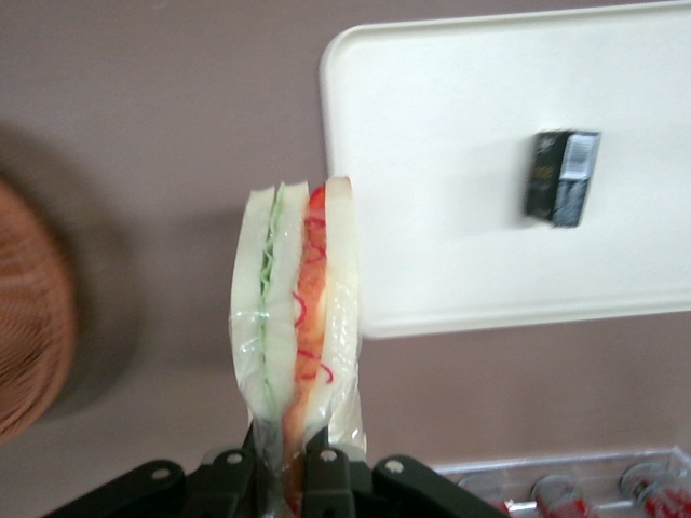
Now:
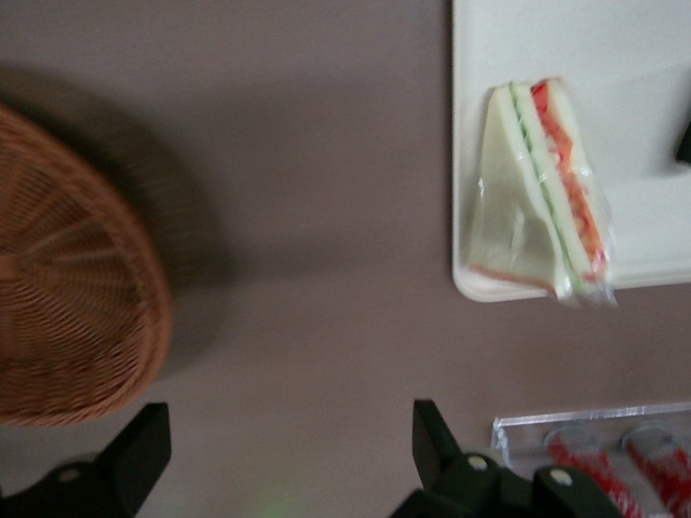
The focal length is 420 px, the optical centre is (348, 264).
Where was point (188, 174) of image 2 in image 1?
[101, 214]
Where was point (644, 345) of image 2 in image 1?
[534, 391]
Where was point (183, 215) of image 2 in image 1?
[94, 251]
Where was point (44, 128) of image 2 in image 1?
out of view
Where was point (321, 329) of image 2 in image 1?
[223, 368]
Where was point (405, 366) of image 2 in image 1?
hidden
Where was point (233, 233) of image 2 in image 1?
[140, 270]
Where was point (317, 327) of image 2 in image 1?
[220, 366]
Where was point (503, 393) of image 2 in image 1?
[407, 441]
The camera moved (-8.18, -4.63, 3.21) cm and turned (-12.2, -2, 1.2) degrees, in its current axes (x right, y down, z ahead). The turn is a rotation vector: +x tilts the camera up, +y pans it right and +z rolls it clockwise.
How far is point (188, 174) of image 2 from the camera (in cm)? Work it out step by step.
Match in image 1: (101, 214)
Lens distortion: small
Corrected for the turn = (101, 214) rotated by (12.2, 2, -1.2) degrees = (107, 127)
Parallax in x = 107 - 188 = -81 px
Pixels from centre = 107 - 348 = -241 px
Depth = (focal length * move right - pixels from centre * move ahead) / parallax = (420 * (-8.18) - (-241) * 3.21) / (-81) = (-3435.6 - (-773.61)) / (-81) = -2661.99 / (-81) = 32.9 cm
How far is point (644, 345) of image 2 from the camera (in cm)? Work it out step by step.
Match in image 1: (534, 391)
Lens distortion: small
Corrected for the turn = (534, 391) rotated by (12.2, 2, -1.2) degrees = (546, 295)
Parallax in x = 546 - 644 = -98 px
Pixels from centre = 546 - 348 = 198 px
Depth = (focal length * move right - pixels from centre * move ahead) / parallax = (420 * (-8.18) - 198 * 3.21) / (-98) = (-3435.6 - 635.58) / (-98) = -4071.18 / (-98) = 41.5 cm
